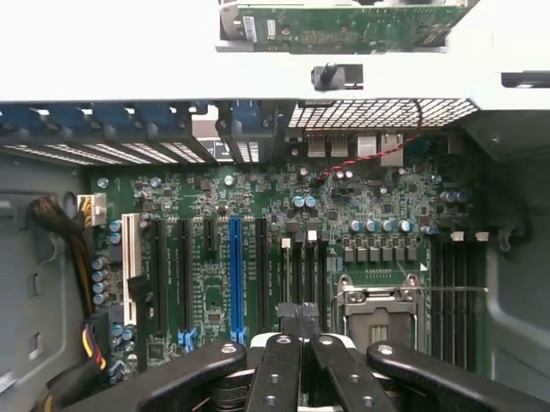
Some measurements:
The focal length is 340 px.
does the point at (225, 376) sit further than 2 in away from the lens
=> yes
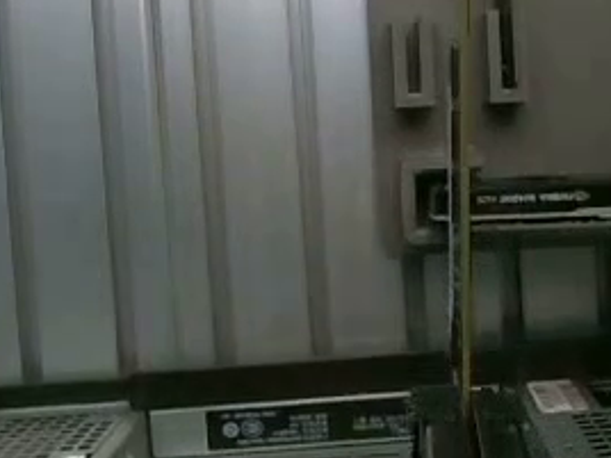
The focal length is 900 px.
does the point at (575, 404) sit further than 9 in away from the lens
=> yes
